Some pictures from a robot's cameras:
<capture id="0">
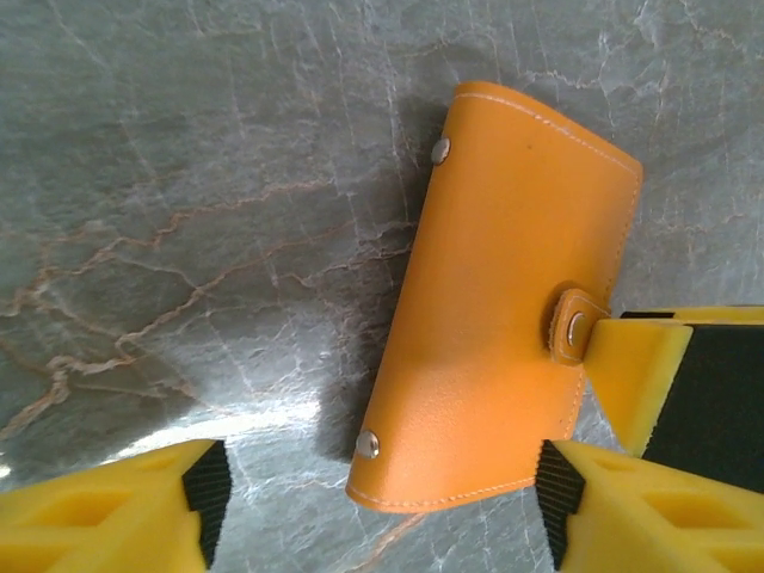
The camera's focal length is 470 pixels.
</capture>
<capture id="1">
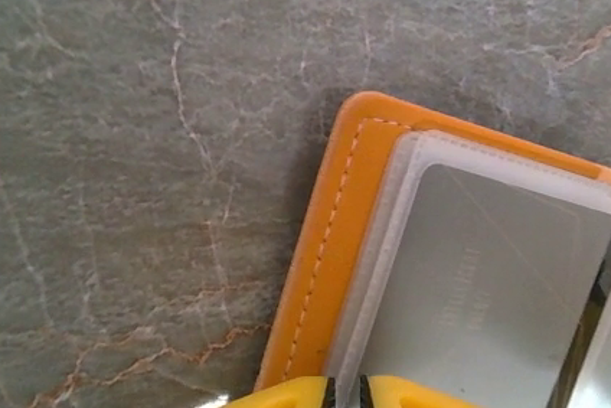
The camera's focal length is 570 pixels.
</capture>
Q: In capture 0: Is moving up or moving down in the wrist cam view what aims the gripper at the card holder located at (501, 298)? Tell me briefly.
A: Needs to go up.
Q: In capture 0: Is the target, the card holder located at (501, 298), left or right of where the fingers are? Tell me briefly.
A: Right, I think.
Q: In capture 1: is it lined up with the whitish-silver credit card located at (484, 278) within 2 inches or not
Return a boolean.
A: True
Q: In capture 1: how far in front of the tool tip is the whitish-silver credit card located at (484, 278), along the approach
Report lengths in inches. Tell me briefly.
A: Approx. 0.8 inches.
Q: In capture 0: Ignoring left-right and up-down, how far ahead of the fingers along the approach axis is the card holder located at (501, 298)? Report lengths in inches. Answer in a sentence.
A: The card holder located at (501, 298) is 1.4 inches ahead.
